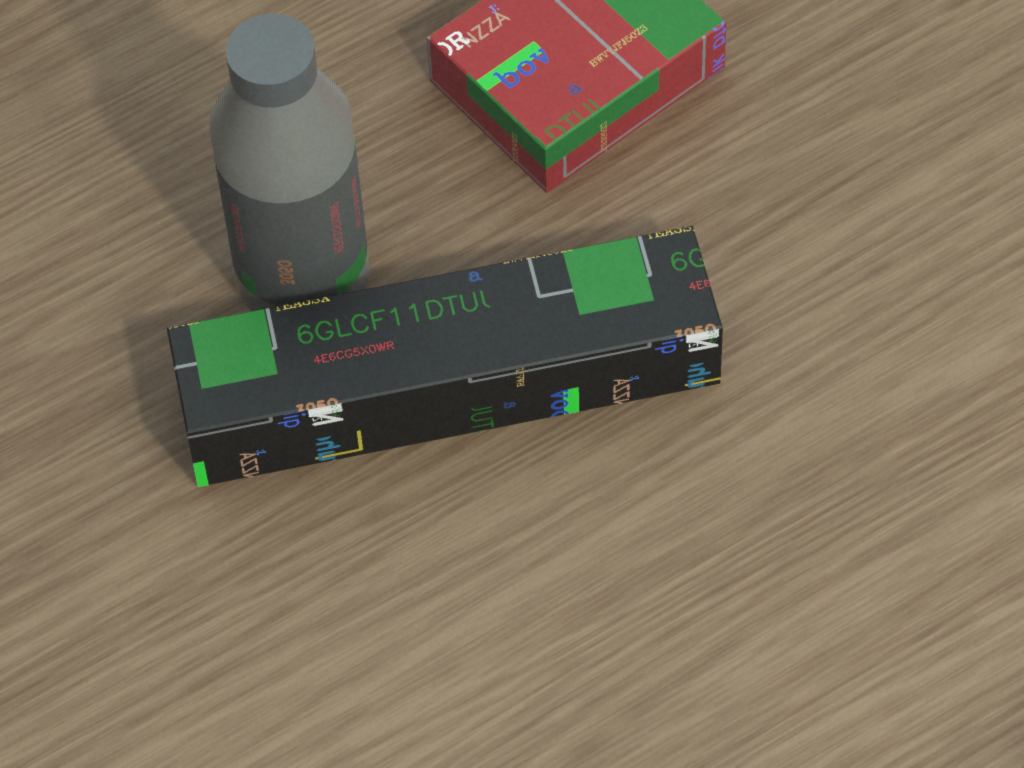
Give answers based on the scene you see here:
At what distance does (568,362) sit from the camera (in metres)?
1.212

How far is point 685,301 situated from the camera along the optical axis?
122.0 centimetres

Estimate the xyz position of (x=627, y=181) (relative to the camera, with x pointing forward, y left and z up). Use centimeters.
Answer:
(129.5, -4.4, 7.6)

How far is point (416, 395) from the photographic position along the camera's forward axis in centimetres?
120.9

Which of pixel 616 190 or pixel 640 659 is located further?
pixel 616 190

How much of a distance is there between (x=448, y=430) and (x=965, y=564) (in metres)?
0.190

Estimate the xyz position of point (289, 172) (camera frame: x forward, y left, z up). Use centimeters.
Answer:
(118.2, 7.6, 7.3)

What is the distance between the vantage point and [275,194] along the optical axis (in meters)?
1.191

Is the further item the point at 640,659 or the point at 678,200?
the point at 678,200

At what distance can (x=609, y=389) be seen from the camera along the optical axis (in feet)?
4.048

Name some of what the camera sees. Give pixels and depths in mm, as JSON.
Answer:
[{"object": "box", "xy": [572, 72], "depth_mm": 1286}]

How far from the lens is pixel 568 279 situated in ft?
4.024

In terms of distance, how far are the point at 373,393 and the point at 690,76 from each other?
0.197 metres

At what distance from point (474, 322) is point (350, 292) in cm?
4.6

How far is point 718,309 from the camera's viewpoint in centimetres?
126.5

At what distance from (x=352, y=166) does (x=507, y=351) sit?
8.5 cm

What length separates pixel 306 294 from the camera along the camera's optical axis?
124.5cm
